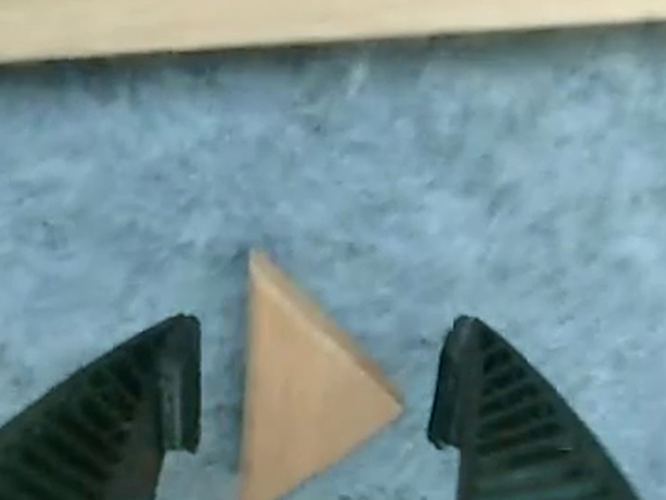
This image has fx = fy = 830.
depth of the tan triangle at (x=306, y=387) 0.131 metres
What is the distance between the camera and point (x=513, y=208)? 0.125 metres
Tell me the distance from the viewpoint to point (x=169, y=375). 0.111 metres
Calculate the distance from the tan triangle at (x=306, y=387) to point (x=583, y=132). 0.055 metres
